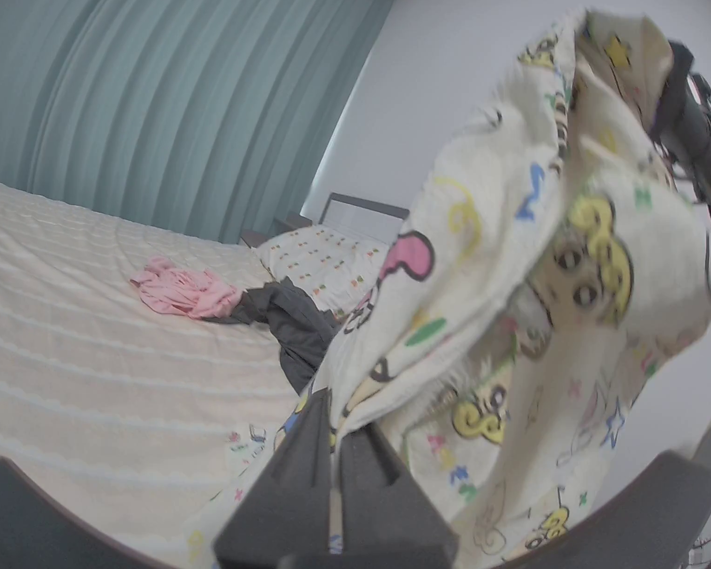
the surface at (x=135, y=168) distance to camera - 89.1 cm
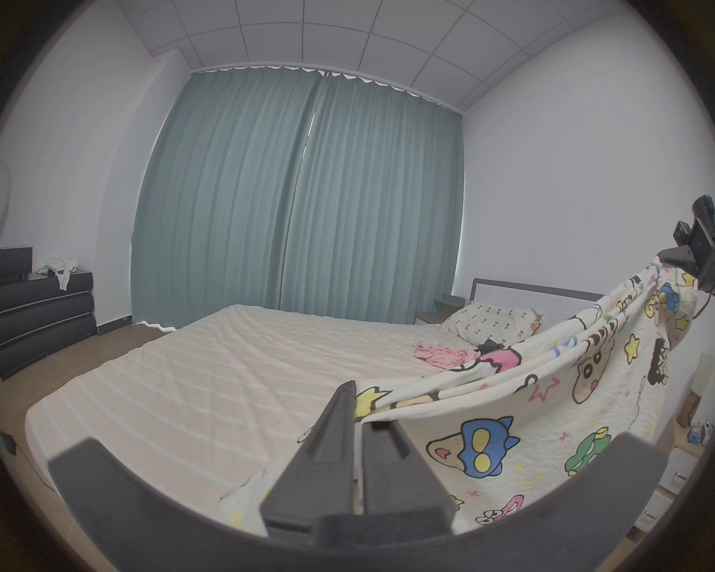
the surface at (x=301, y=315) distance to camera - 136.3 cm
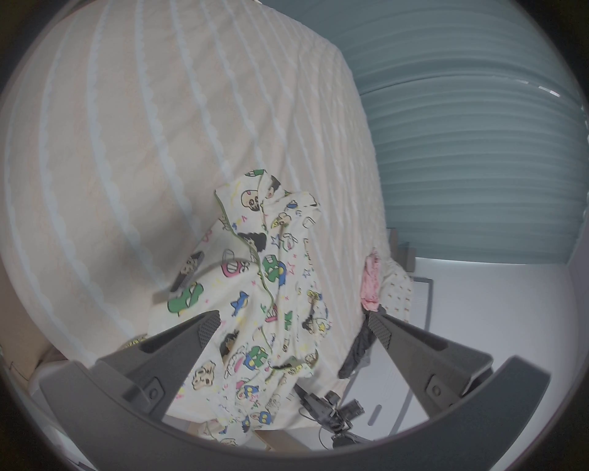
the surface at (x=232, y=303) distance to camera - 20.7 cm
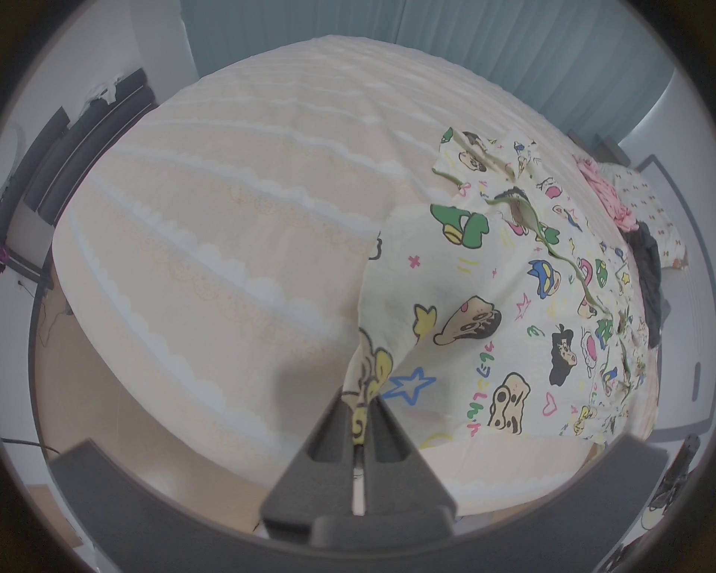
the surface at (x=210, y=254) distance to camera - 12.1 cm
